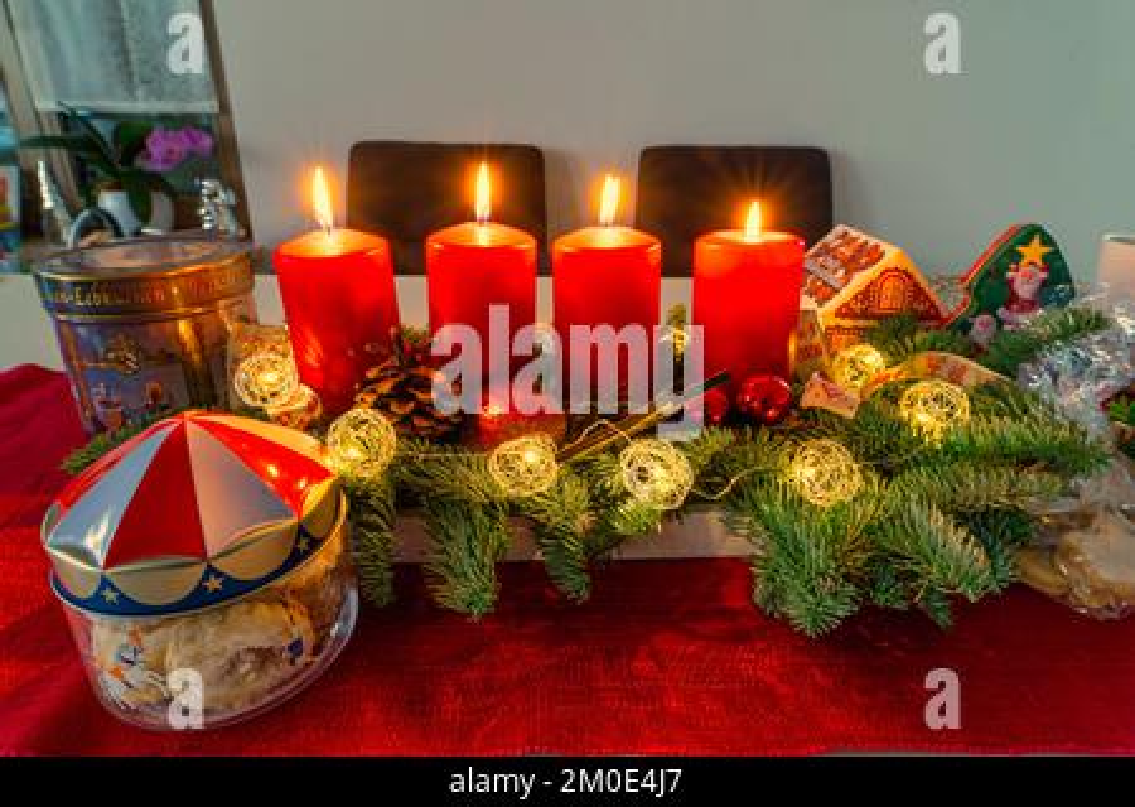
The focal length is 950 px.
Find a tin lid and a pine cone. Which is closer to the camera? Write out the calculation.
Tin lid: pixel (190, 515), depth ≈ 47.6 cm
Pine cone: pixel (407, 392), depth ≈ 62.3 cm
Comparison: 47.6 < 62.3
Answer: tin lid
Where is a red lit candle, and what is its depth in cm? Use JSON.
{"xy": [336, 303], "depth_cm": 63.9}
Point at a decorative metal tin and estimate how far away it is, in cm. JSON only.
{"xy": [147, 324], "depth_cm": 63.9}
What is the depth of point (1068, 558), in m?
0.560
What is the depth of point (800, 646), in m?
0.548
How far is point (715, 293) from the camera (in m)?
0.643
